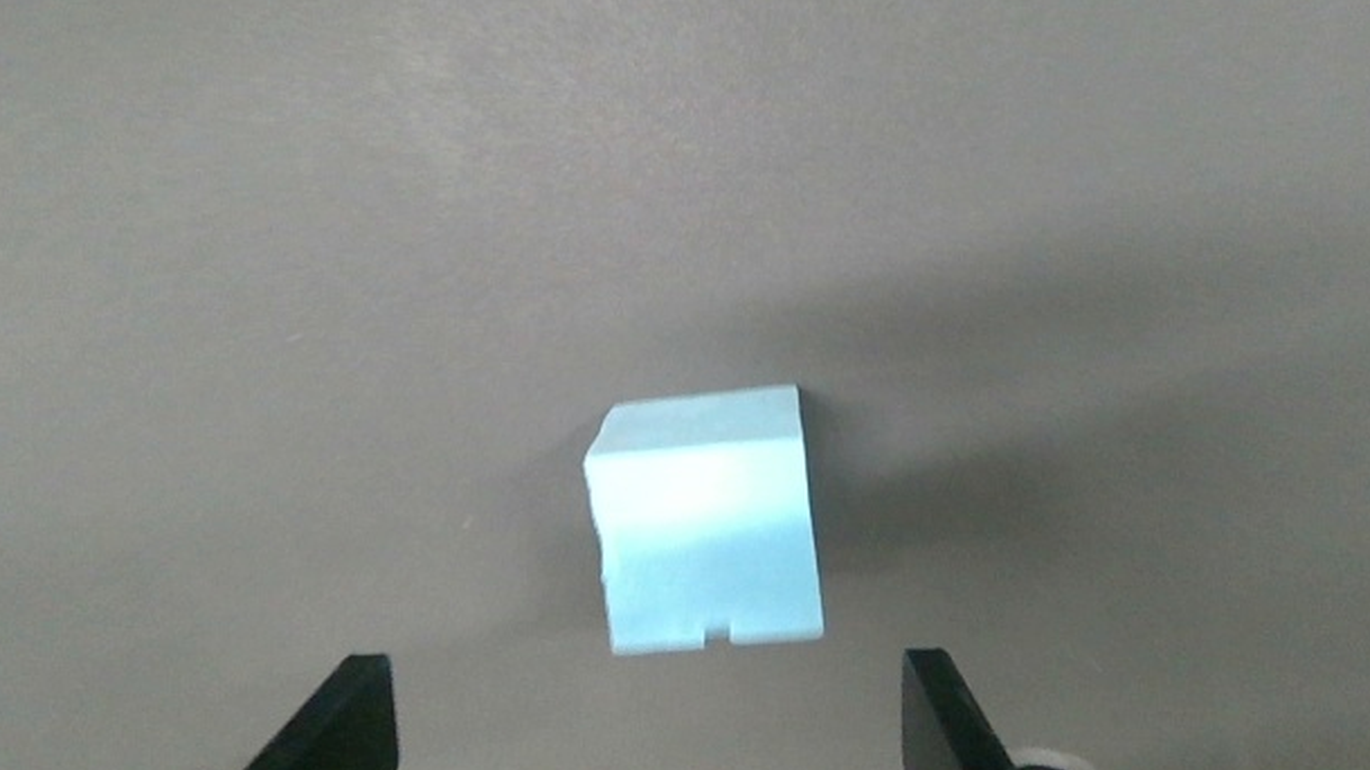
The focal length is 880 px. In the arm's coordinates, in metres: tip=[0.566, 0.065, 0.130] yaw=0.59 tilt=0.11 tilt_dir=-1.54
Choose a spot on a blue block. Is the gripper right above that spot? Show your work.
Blue block: pixel (696, 476)
Spot straight below the gripper: (684, 562)
Error right in the image: about 0.004 m
Error up in the image: about 0.024 m
Image right, in the arm's axes = (cos(yaw), sin(yaw)) = (cos(0.59), sin(0.59)) = (0.831, 0.556)
Image up, in the arm's axes = (-sin(yaw), cos(yaw)) = (-0.556, 0.831)
Move = error right * image right + error up * image up = 0.004 * (0.831, 0.556) + 0.024 * (-0.556, 0.831) = (-0.010, 0.022) m
Target = tip + move = (0.566, 0.065) + (-0.010, 0.022) = (0.556, 0.087) m
Distance to move = sqrt((-0.010)^2 + 0.022^2) = 0.024 m
Lined up (within 0.02 m)? 0.024 >= 0.02, so no
